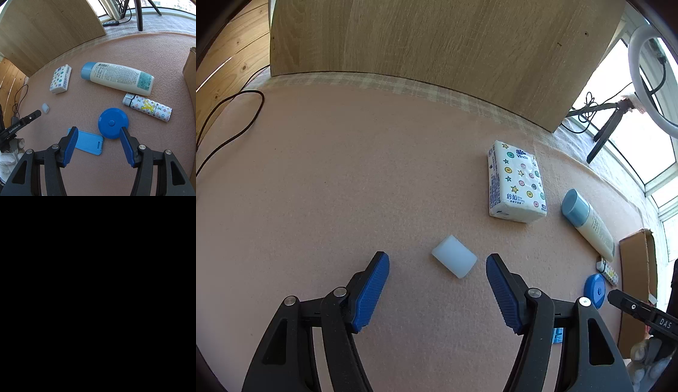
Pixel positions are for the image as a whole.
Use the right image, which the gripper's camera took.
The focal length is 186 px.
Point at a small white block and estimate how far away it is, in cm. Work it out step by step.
Position in the image: (454, 256)
Opposite edges: (439, 242), (471, 270)
Span in the image = sqrt((471 - 439)^2 + (270 - 242)^2) = 43 px
Actual span: about 3.2 cm
Distance = focal length * actual span / span in the image = 186 * 3.2 / 43 = 13.8 cm
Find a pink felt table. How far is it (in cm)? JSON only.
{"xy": [317, 181], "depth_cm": 13.5}
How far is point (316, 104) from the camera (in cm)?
16.9
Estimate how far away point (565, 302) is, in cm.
6.6
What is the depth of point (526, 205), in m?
0.15
